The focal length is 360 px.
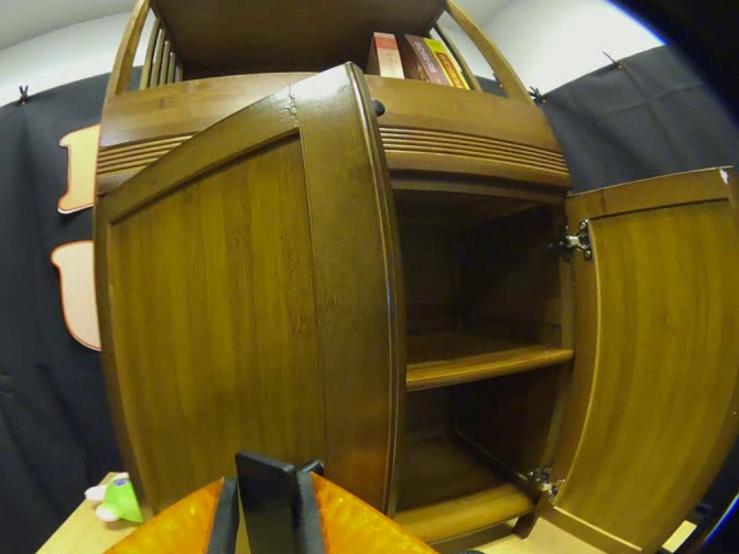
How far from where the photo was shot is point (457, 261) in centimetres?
72.1

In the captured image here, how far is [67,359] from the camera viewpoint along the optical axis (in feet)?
2.06

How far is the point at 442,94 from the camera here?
377mm

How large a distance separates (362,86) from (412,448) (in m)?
0.71

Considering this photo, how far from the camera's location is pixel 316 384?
15.4 centimetres

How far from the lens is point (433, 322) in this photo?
704 millimetres

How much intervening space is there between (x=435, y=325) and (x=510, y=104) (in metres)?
0.48

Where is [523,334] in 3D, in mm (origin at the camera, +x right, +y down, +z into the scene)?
(248, 90, 513)

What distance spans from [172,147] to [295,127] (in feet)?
0.66

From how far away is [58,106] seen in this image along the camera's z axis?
635mm

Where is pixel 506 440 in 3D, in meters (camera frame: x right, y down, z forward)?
(0.263, 0.302, 0.531)

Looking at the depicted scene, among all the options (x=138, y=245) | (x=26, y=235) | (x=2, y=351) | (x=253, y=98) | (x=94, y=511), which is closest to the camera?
(x=138, y=245)

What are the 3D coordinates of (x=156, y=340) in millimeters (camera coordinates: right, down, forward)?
(-158, 53, 226)

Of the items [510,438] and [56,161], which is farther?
[56,161]

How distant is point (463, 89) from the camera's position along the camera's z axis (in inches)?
15.33

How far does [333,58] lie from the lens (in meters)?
0.73

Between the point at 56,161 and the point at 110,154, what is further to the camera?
the point at 56,161

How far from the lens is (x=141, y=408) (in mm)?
241

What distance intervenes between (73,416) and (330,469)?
0.97 m

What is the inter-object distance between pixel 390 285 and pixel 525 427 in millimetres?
496

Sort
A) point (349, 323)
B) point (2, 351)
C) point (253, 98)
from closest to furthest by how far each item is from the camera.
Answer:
1. point (349, 323)
2. point (253, 98)
3. point (2, 351)

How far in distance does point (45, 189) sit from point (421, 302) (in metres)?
0.99
